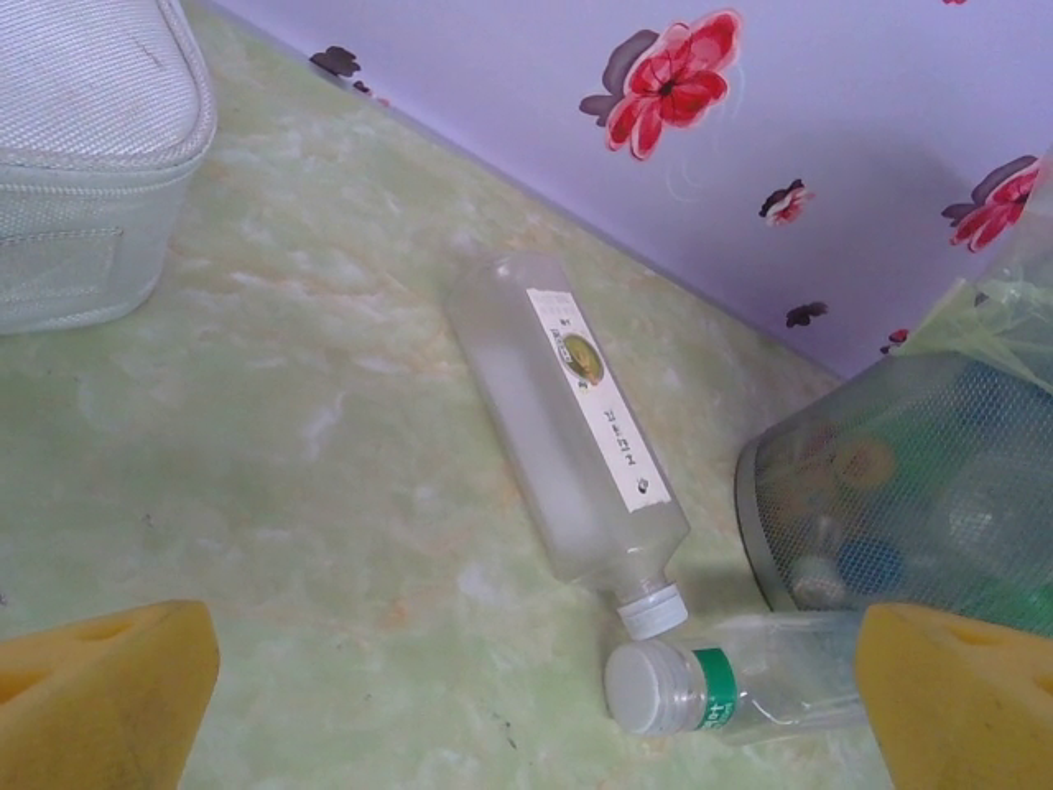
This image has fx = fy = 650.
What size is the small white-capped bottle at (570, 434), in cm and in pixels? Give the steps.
True size ≈ 20.1 cm
Opposite edges: (495, 264), (658, 632)
Apparent size = √((658 - 495)² + (632 - 264)²) = 402 px
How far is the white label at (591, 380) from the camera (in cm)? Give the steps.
True size ≈ 12.0 cm
Opposite edges: (549, 291), (650, 504)
Apparent size = √((650 - 549)² + (504 - 291)²) = 236 px
Depth = focal length × true size / apparent size = 650 × 12.0 / 236 = 33.1 cm
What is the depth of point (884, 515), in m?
0.36
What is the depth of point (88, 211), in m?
0.19
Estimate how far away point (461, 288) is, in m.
0.36
